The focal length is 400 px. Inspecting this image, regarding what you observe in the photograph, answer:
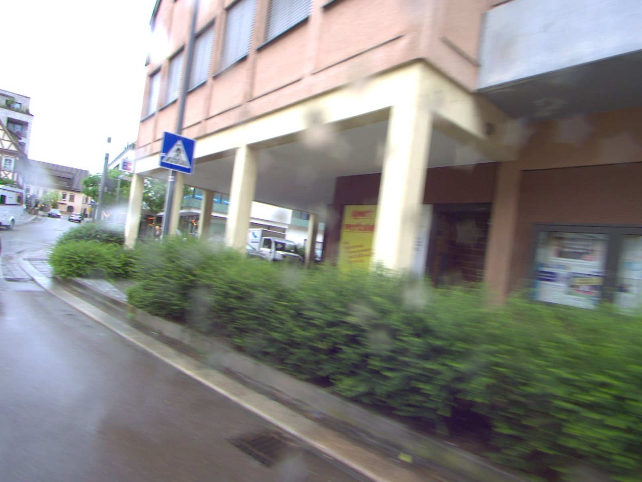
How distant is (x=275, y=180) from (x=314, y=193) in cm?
168

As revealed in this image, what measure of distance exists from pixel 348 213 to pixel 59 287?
6.51m

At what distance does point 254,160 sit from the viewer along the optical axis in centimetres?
783

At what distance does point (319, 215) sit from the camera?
19.1 metres

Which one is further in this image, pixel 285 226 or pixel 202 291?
pixel 285 226

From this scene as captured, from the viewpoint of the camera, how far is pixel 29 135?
207ft

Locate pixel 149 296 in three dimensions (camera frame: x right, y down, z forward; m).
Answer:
(-2.57, 0.79, 5.80)

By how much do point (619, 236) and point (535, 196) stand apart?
126cm

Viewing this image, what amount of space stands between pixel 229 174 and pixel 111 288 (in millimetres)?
4649

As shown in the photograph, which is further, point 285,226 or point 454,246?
point 285,226

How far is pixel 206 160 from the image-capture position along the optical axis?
9.67 meters

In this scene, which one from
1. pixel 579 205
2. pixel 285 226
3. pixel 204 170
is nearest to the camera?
pixel 579 205

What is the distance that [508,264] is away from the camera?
628cm

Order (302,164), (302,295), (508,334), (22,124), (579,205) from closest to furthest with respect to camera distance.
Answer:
(508,334), (302,295), (579,205), (302,164), (22,124)

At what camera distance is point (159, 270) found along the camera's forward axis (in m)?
5.70

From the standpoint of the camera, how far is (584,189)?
564cm

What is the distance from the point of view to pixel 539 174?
20.1 feet

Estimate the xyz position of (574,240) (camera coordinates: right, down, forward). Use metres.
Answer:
(3.57, 0.00, 5.72)

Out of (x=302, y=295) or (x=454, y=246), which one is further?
(x=454, y=246)

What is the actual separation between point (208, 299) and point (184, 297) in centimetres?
51

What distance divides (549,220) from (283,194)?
30.3ft

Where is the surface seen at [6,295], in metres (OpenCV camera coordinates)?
(-6.44, 1.08, 7.85)

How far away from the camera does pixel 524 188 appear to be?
20.5 feet
